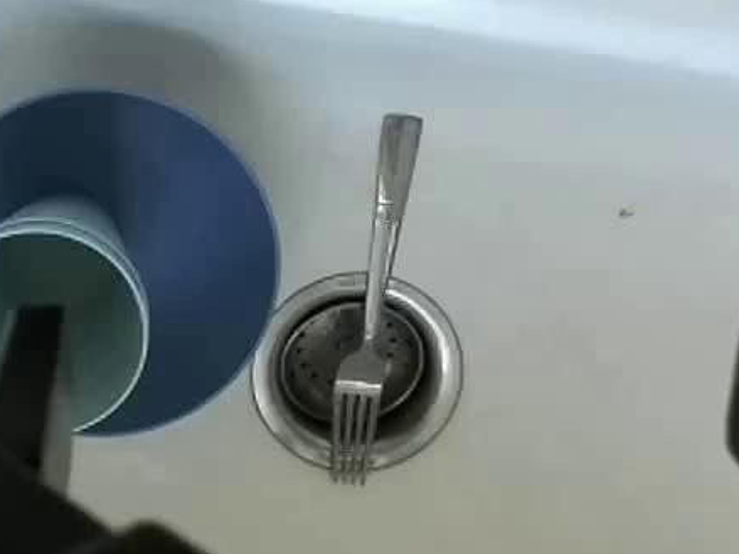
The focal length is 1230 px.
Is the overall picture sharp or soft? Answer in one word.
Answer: Soft
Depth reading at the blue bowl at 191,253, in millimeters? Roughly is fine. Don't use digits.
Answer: Five hundred eighty millimetres
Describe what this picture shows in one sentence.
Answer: A metal fork lies across the drain of a white sink, next to a blue bowl with a pale blue-green cup in it, with dark gripper parts at the edges of the view.
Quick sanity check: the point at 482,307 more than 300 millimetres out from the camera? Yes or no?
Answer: Yes
